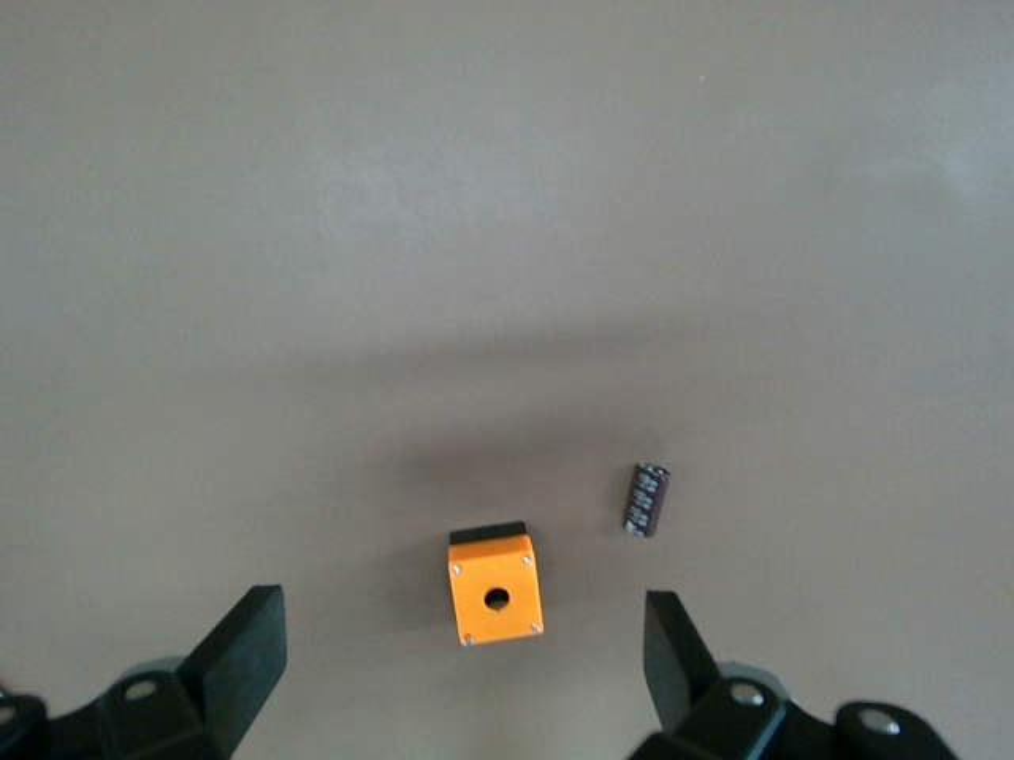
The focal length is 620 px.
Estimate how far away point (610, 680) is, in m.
0.615
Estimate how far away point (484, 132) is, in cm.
50.2
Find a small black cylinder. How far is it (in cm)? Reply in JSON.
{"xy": [650, 483], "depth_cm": 55.5}
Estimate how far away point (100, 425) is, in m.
0.518
